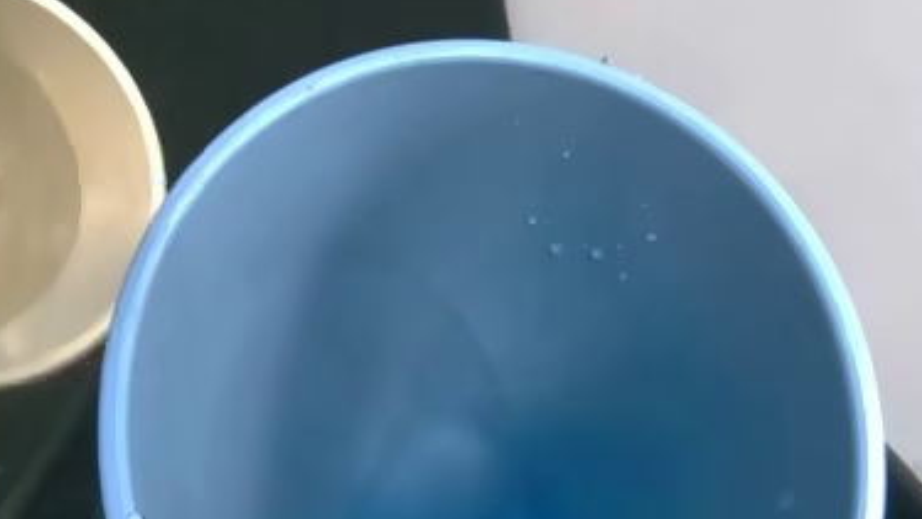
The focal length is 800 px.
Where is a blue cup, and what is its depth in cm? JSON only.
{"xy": [490, 421], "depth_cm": 12.7}
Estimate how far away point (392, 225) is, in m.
0.103
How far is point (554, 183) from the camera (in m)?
0.096
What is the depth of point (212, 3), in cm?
29.6
